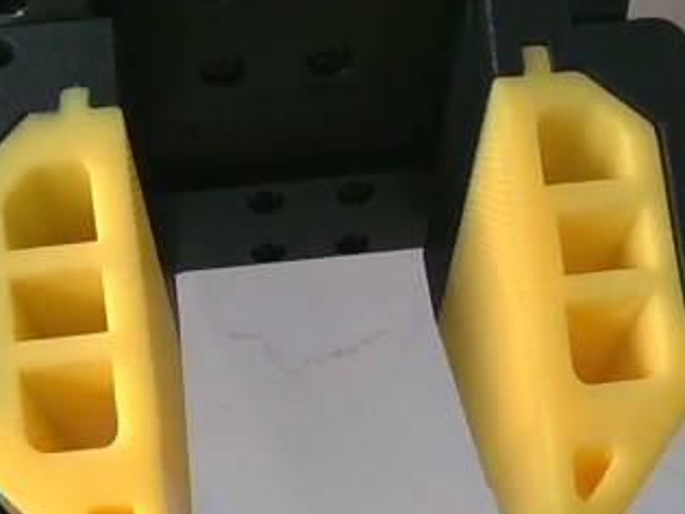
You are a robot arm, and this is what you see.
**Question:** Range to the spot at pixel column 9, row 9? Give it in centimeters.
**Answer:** 12.0 cm

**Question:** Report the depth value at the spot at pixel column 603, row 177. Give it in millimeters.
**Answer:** 115 mm

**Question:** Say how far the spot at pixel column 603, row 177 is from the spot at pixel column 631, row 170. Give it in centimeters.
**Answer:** 0.5 cm

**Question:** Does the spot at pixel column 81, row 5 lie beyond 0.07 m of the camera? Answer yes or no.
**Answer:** yes

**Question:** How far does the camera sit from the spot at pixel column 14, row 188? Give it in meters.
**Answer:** 0.102 m

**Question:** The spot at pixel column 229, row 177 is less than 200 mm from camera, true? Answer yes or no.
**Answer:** yes

